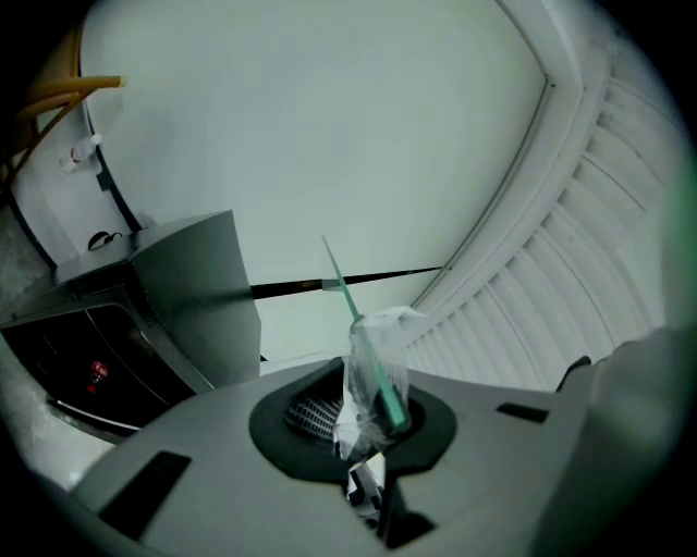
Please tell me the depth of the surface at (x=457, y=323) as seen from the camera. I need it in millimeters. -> Approximately 1803 mm.
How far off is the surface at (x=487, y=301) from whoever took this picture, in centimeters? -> Roughly 142.1 cm from the viewpoint.
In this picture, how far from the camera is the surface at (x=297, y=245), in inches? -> The camera is 32.1 in from the surface at (x=297, y=245).
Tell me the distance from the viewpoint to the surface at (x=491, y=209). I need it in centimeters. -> 98.2 cm from the camera.
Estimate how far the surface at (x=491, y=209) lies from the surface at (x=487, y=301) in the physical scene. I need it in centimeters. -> 96.2 cm or so.
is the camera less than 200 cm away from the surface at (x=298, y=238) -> yes
